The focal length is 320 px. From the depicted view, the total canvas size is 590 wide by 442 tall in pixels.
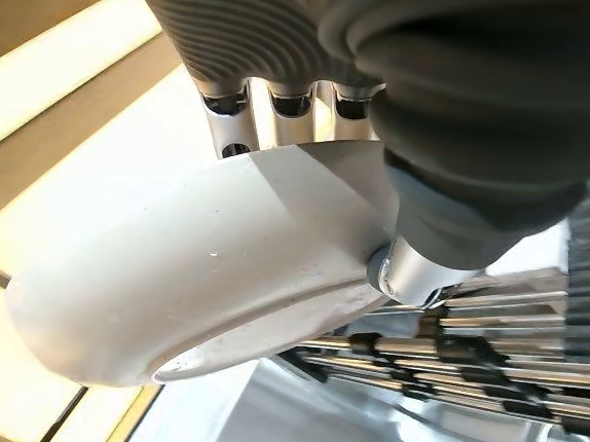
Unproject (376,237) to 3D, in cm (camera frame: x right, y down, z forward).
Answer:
(2.7, 0.6, 10.4)

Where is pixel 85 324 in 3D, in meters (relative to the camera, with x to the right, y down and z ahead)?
(-0.069, 0.034, 0.107)

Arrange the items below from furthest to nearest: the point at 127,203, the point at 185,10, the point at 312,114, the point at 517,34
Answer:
the point at 312,114 → the point at 127,203 → the point at 185,10 → the point at 517,34

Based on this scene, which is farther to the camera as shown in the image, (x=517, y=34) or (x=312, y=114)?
(x=312, y=114)

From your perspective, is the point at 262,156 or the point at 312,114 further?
the point at 312,114

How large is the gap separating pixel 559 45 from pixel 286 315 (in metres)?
0.165

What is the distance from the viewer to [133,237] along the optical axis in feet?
0.319

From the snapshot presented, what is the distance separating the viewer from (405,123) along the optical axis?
0.182ft

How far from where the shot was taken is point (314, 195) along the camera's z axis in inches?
3.86

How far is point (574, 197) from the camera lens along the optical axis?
0.058 meters

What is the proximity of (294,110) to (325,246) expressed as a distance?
55 mm

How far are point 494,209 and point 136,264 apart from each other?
3.74 inches

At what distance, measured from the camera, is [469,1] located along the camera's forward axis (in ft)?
0.134

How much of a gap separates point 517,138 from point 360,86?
71 millimetres

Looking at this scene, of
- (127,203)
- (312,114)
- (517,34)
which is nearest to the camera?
(517,34)

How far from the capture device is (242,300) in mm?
106

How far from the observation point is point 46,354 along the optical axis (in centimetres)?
11.6

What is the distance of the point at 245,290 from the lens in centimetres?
10.4

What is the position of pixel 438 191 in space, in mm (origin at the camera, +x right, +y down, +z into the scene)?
(28, -6, 62)

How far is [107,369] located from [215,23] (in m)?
0.120

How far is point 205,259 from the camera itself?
9.9 cm

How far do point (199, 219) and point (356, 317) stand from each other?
5.21 inches

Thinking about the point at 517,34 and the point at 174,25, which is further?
the point at 174,25
